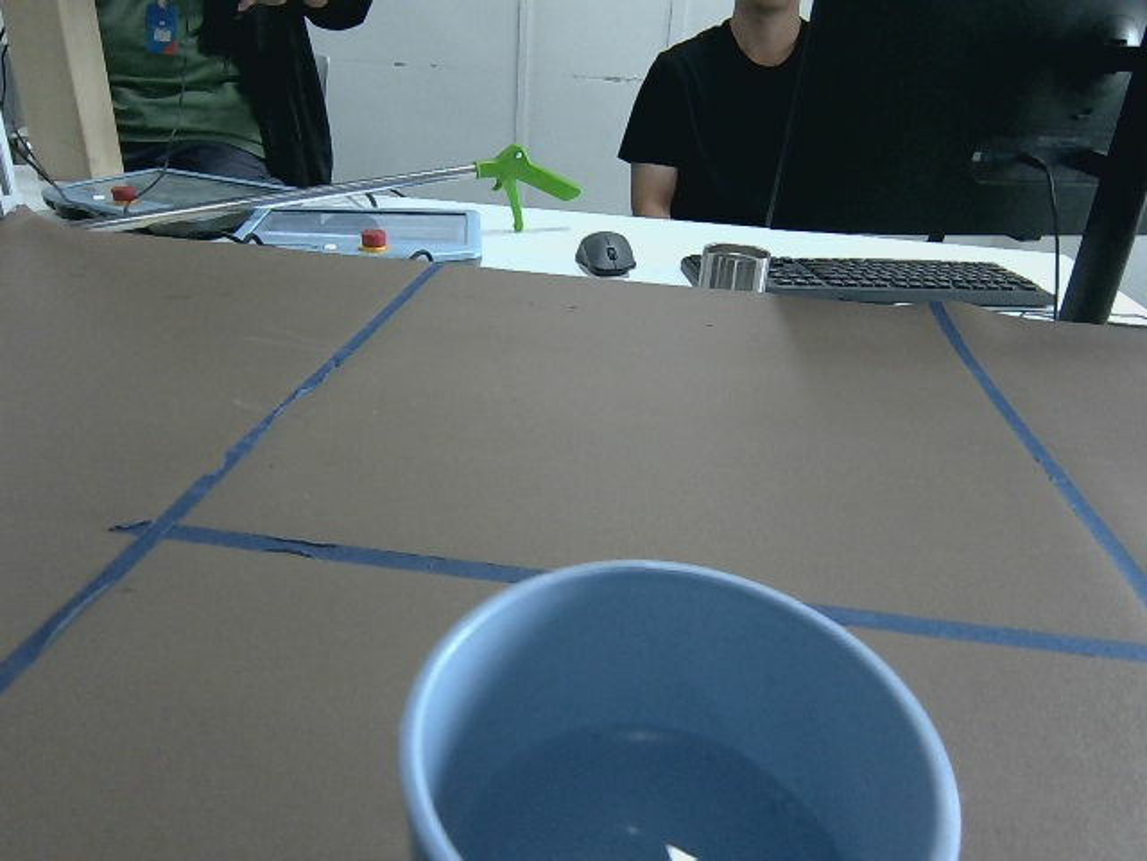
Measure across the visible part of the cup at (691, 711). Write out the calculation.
Physical span ≈ 7.8 cm
Opposite edges: (405, 711), (923, 711)
Apparent span = 923 − 405 = 518 px
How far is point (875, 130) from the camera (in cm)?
68.2
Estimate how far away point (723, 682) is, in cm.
15.4
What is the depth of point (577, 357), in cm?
52.4
